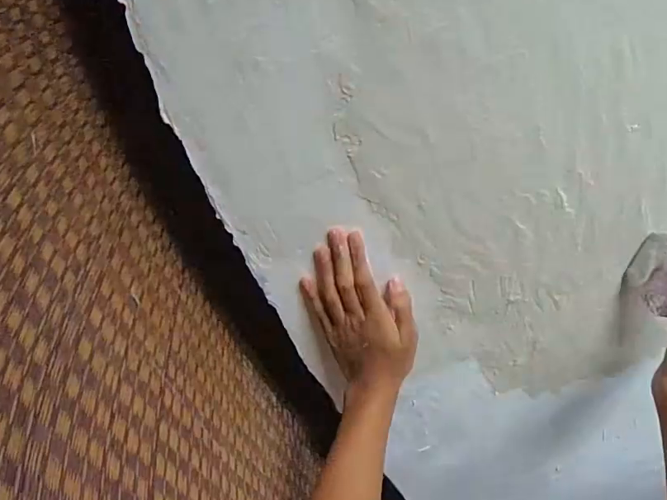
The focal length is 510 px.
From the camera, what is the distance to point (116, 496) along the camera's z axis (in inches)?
13.06

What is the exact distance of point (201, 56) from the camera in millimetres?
376

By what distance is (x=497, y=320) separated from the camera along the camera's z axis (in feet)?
1.74

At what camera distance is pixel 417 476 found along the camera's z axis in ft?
2.46

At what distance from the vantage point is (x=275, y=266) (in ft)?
1.63

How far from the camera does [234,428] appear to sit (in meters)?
0.57

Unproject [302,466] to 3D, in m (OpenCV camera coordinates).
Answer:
(-0.061, 0.322, 0.724)

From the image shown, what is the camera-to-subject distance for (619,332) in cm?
54.8

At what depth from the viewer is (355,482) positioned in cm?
43.2

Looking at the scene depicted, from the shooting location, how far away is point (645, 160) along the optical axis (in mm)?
404

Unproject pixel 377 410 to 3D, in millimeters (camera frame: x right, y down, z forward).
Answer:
(39, 157, 482)
